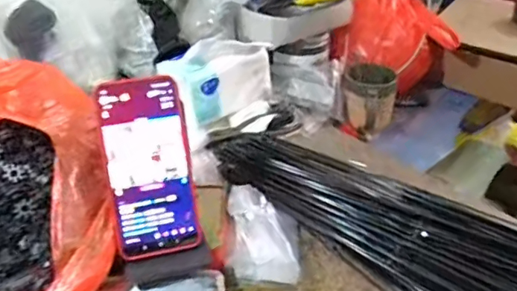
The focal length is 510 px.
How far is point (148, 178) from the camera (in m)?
0.469
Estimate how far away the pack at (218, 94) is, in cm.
73.7
